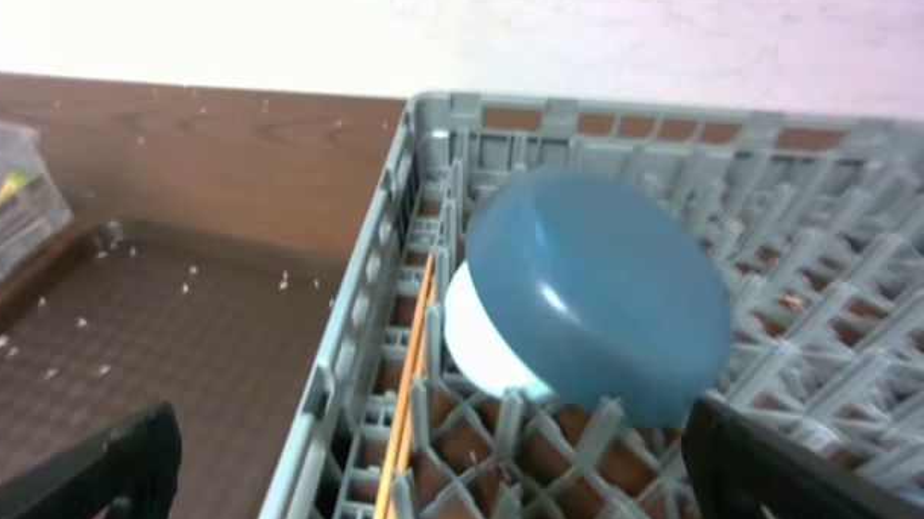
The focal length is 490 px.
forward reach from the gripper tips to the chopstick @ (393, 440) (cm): 16.8
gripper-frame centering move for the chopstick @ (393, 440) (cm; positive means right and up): (-2.7, -16.5)
